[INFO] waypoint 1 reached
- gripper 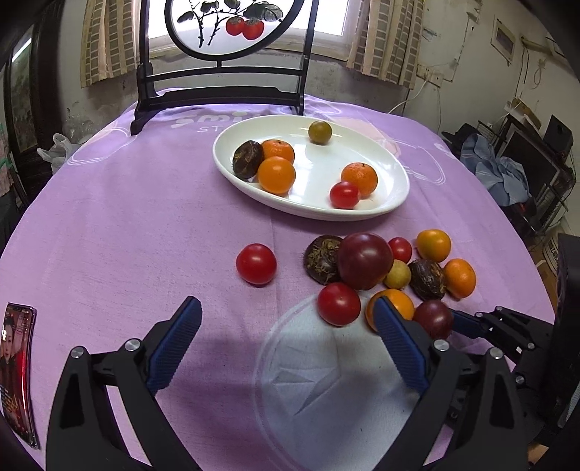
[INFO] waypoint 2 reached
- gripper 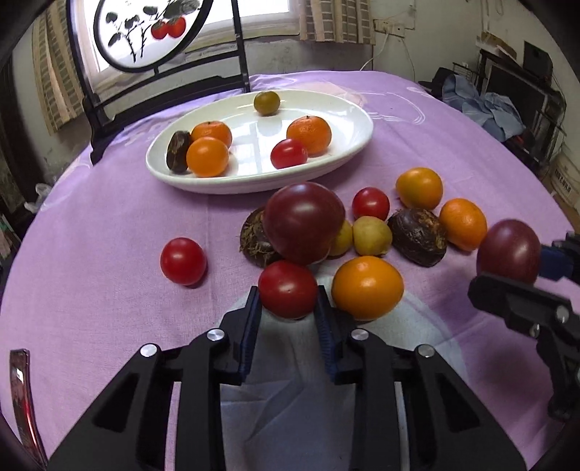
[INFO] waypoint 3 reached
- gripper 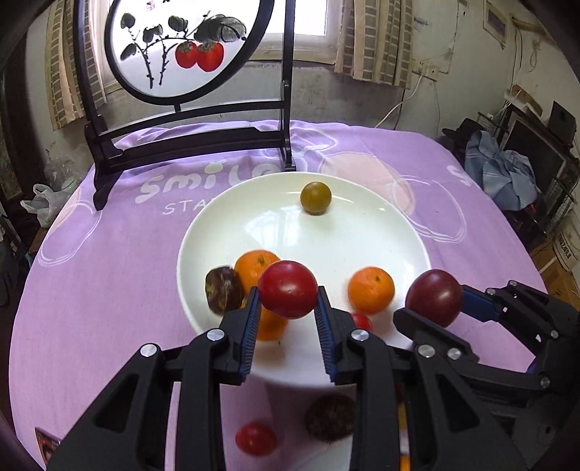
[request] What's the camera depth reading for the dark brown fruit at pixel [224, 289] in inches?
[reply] 6.6
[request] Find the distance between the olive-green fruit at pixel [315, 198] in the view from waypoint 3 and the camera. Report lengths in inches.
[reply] 10.3
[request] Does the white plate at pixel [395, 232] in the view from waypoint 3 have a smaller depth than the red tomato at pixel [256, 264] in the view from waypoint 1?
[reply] no
